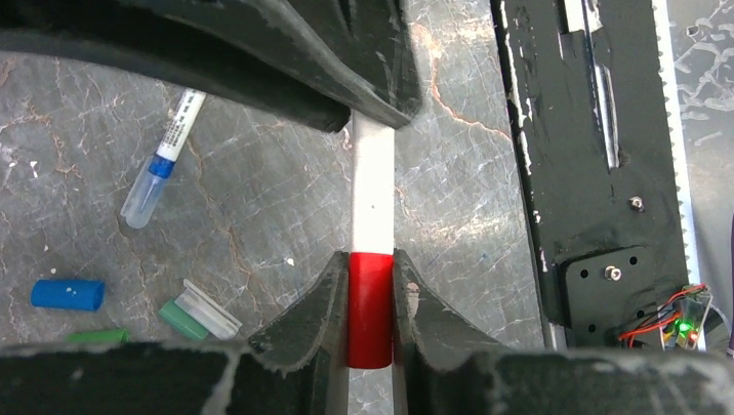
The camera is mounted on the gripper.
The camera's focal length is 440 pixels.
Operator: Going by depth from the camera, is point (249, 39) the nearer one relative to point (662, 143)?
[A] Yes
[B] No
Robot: A
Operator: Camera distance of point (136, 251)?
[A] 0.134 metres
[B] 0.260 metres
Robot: B
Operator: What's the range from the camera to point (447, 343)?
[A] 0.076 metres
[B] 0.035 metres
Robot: A
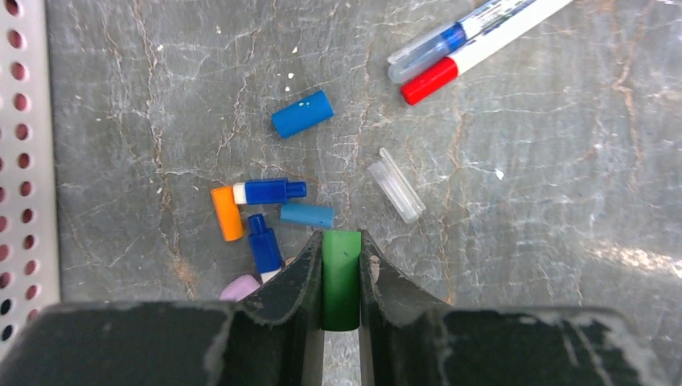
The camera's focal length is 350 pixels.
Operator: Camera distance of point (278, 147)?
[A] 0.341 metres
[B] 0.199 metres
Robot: B
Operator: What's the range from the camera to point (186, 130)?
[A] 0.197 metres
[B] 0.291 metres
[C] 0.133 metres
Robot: A
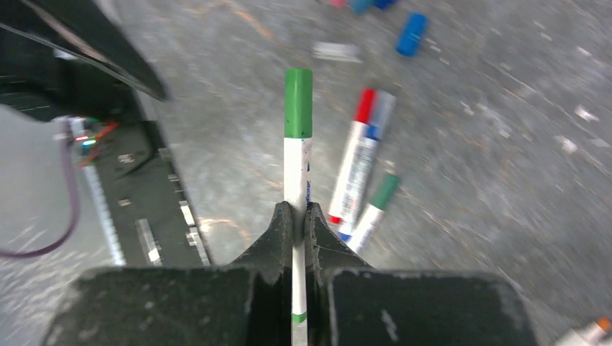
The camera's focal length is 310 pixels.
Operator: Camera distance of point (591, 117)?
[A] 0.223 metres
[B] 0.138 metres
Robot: A
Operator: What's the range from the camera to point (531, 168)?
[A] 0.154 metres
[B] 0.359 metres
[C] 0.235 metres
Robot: C
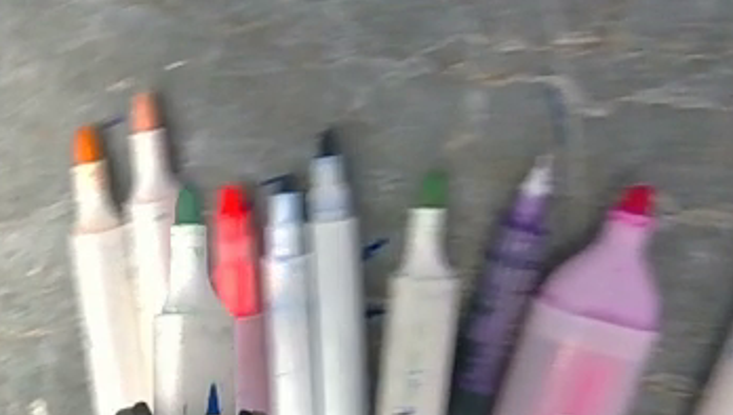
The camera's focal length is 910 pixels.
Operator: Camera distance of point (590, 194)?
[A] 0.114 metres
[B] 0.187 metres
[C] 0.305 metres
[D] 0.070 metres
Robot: B
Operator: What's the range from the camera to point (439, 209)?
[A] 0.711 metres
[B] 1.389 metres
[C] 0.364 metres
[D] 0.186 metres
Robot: D
